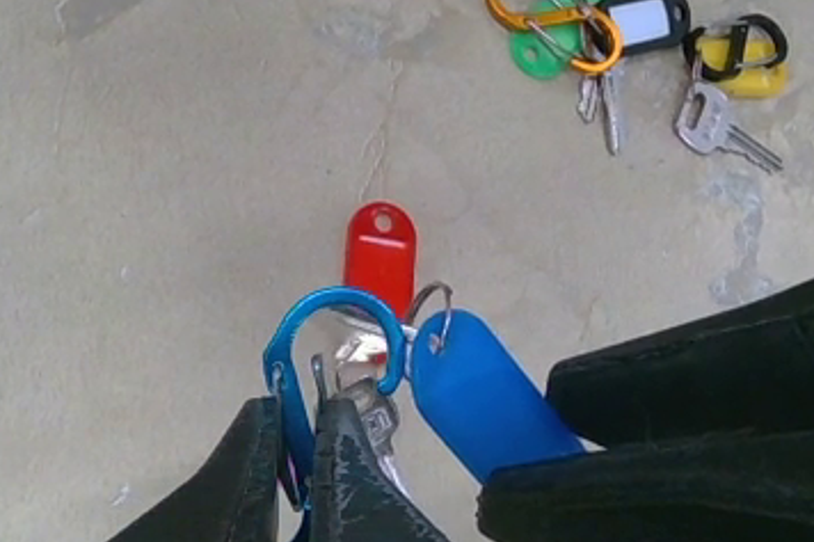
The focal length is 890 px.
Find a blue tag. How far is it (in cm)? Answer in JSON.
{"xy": [474, 394], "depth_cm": 14.4}
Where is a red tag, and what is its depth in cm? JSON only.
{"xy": [378, 234], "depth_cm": 26.9}
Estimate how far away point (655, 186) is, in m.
0.318
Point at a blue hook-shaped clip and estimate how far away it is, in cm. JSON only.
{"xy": [298, 428], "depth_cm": 12.9}
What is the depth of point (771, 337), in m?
0.124
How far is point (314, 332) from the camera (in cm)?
26.0
